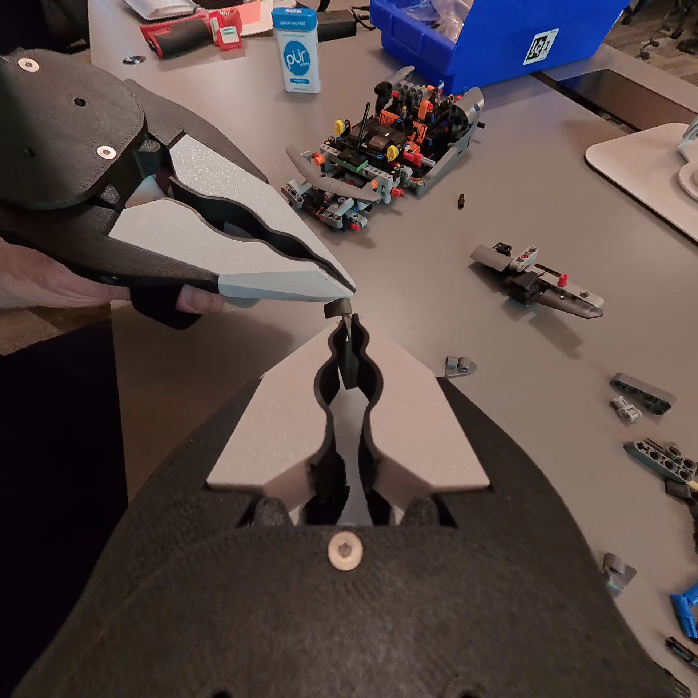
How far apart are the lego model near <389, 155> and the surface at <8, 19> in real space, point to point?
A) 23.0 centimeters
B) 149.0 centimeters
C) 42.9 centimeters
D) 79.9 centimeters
B
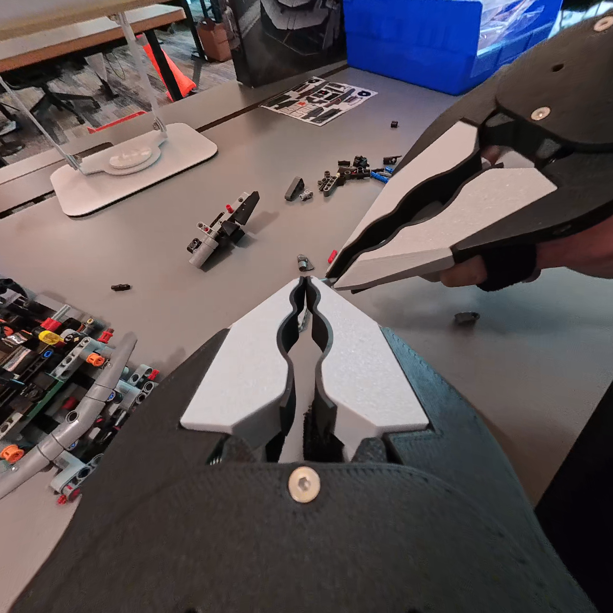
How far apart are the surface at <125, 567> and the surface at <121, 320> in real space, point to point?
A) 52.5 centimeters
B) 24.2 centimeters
B
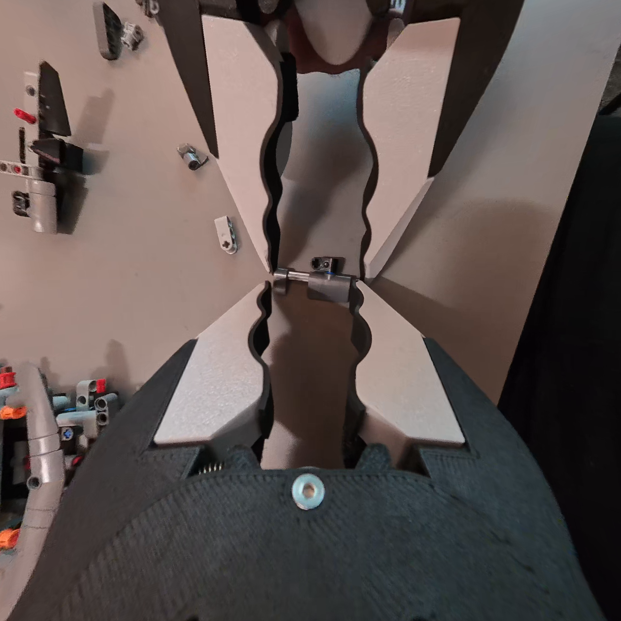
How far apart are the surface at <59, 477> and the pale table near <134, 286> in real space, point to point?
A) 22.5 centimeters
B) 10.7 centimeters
B
